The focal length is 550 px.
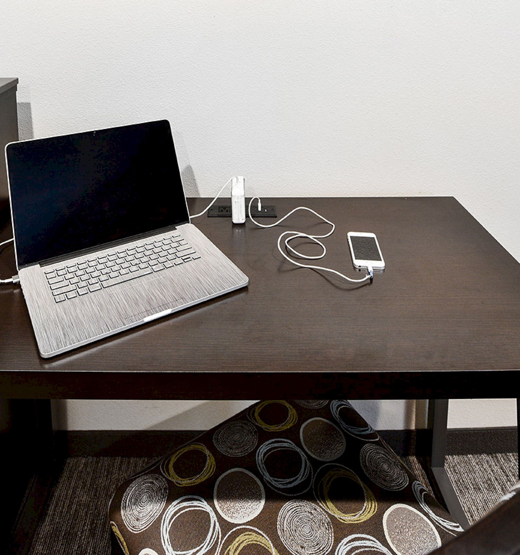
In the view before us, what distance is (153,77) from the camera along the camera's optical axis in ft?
3.73

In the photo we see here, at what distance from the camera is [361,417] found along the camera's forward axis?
96cm

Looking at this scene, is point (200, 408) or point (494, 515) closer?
point (494, 515)

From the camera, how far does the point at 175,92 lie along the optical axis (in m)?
1.15

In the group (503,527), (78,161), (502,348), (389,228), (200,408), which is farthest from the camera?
(200,408)

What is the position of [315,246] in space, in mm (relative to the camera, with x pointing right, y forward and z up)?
(103, 1014, 57)

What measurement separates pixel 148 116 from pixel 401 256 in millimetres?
613

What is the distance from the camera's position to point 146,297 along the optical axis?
806 mm

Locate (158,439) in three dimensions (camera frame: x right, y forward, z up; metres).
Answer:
(-0.28, 1.49, -0.44)

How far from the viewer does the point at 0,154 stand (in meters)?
1.04

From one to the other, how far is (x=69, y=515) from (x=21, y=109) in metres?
0.97

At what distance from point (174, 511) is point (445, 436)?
87 cm

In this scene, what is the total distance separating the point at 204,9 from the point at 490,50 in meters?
0.60

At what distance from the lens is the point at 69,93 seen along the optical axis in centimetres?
115

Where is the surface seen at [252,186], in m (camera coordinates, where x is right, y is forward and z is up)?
(-0.02, 1.24, 0.21)

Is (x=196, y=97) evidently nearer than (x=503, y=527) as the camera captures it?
No

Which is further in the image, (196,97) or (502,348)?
(196,97)

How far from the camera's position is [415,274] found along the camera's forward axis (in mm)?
918

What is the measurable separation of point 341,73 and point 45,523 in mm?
1253

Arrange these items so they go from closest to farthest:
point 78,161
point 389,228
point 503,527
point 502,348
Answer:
1. point 503,527
2. point 502,348
3. point 78,161
4. point 389,228

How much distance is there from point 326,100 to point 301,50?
0.37 ft

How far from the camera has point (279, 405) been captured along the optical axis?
3.26 feet

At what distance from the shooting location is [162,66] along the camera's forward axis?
1.13 m
